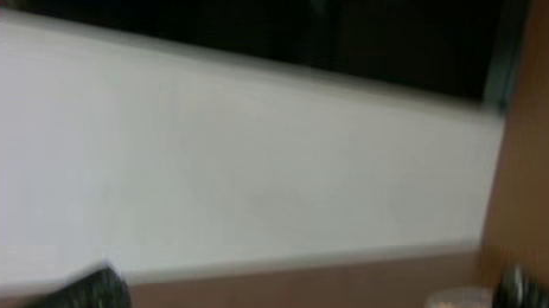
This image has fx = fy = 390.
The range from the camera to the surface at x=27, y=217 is 56.7 cm.
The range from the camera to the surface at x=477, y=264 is 89.2 cm.
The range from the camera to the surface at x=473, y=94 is 105.6 cm.
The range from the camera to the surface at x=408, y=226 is 91.7 cm.
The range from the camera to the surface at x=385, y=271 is 78.5 cm.
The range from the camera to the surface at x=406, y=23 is 92.3 cm.
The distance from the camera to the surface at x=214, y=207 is 68.4 cm.
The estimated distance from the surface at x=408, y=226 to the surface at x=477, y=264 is 19.1 cm.
